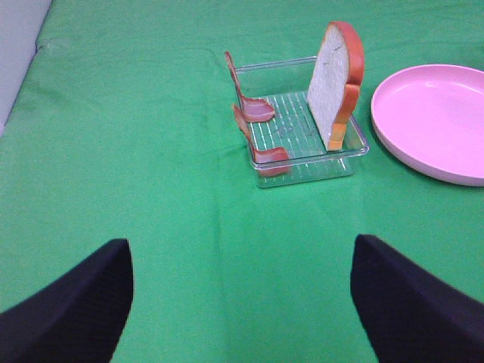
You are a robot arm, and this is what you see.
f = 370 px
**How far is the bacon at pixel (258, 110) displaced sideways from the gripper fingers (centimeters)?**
right by 3.1cm

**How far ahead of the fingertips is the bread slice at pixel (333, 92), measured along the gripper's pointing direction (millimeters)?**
319mm

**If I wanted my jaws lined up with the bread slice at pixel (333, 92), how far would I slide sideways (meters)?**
right by 0.109m

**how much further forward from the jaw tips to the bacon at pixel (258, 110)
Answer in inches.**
16.6in

